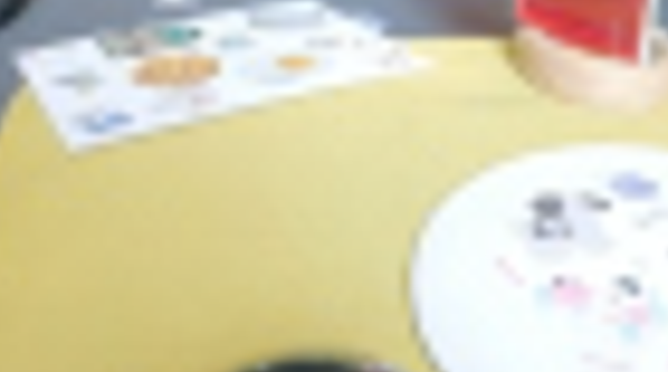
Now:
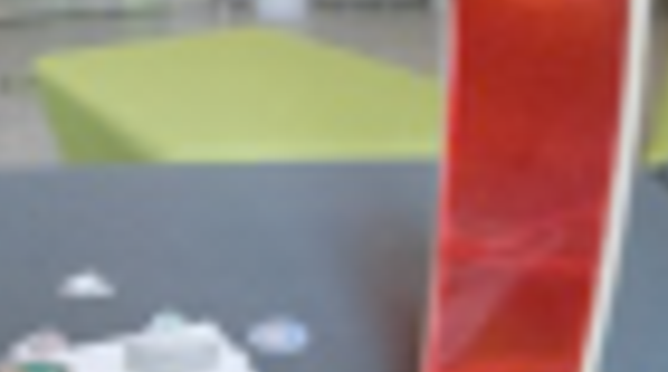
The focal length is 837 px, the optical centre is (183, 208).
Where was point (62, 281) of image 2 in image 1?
out of view
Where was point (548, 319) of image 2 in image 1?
out of view
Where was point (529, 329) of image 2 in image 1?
out of view
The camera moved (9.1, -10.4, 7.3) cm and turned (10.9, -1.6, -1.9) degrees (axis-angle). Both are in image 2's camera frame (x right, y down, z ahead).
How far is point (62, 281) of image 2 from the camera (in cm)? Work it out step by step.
Match in image 1: out of view, so can't triangulate
Estimated depth ≈ 66.0 cm
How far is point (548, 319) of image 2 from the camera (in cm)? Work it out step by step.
Match in image 1: out of view, so can't triangulate
Estimated depth ≈ 30.9 cm
